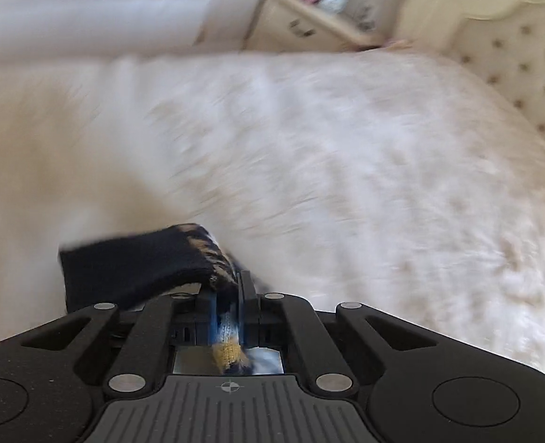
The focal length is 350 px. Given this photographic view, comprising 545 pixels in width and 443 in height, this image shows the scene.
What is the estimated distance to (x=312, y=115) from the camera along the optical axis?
1.450 ft

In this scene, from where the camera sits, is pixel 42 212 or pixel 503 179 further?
pixel 503 179

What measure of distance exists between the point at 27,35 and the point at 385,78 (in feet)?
3.018

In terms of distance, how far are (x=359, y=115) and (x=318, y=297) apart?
0.345 meters

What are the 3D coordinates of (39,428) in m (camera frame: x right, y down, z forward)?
(-0.038, 0.036, 0.042)

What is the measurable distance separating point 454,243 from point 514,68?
1.275 metres

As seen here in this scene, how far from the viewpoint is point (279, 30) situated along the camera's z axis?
1.425m

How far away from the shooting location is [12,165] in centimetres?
19.4

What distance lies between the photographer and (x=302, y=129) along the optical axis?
41.0cm

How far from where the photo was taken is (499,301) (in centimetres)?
43.3

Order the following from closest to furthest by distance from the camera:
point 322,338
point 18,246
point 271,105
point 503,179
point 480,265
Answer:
point 322,338 < point 18,246 < point 271,105 < point 480,265 < point 503,179

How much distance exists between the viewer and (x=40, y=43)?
71.8 centimetres

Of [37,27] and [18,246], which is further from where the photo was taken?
[37,27]

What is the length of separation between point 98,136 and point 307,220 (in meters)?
0.198

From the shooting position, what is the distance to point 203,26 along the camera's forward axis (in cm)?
118.7

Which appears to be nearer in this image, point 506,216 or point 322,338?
point 322,338

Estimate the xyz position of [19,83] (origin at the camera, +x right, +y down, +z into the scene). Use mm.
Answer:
(-221, -121, 233)

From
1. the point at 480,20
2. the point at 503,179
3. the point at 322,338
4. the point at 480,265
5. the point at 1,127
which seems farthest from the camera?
the point at 480,20

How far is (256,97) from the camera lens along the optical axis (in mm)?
396

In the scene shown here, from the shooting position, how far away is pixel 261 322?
0.332ft

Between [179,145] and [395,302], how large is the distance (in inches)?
9.98

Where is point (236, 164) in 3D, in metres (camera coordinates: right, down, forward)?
(-0.033, -0.051, 0.315)

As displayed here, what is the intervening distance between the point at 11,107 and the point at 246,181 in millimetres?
215
